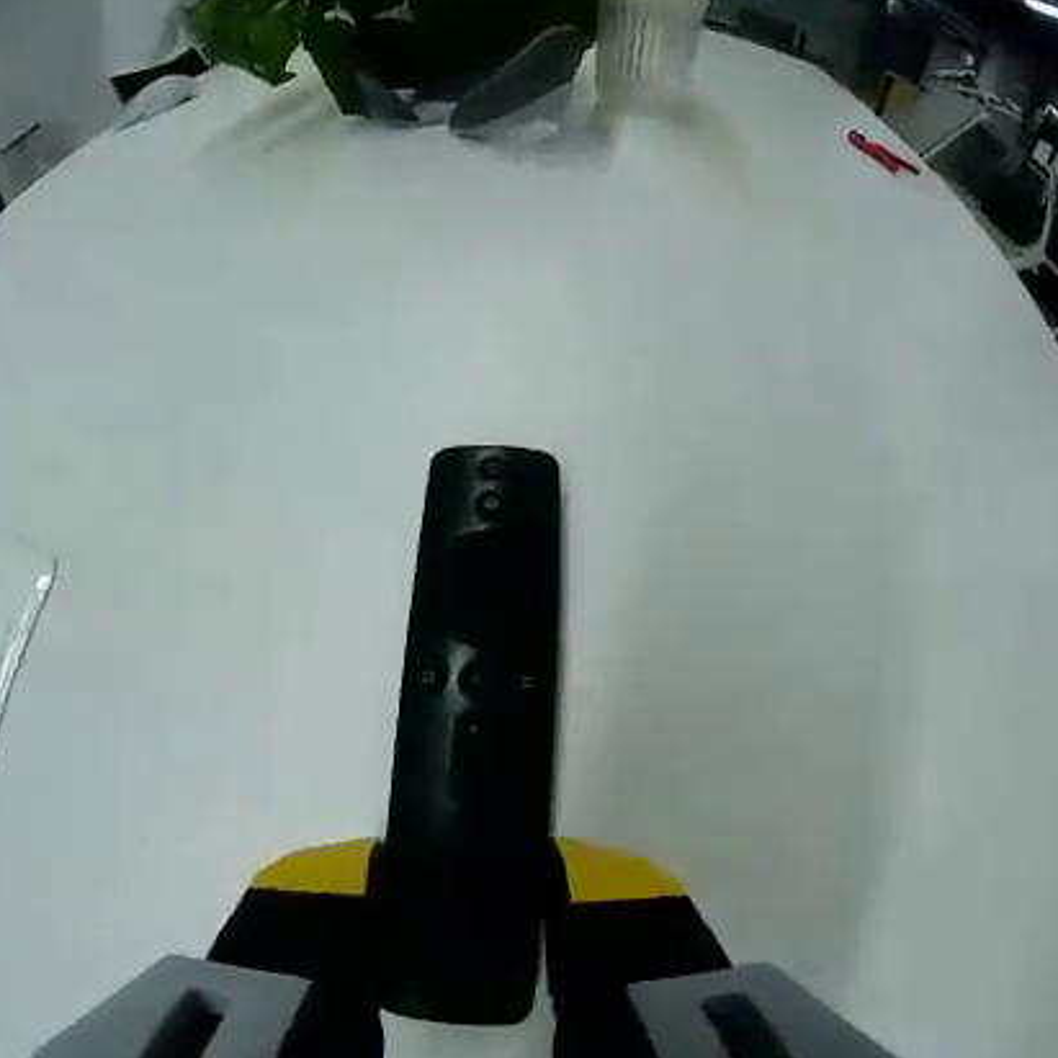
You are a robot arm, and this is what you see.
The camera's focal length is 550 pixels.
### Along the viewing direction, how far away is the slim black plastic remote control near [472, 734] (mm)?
117mm

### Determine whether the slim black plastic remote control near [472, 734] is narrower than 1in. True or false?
false

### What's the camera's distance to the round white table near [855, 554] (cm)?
15.3cm

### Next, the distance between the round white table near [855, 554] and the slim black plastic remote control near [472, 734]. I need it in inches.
5.6in

